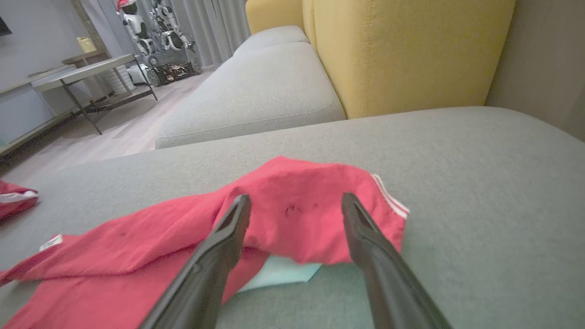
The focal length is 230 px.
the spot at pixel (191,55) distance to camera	303.0 centimetres
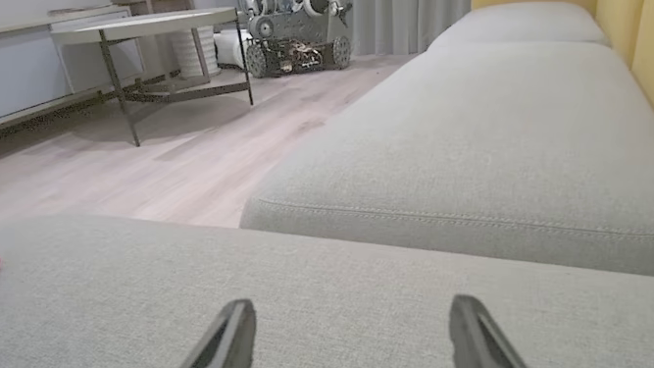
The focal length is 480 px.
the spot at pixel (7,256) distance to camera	45.7 centimetres
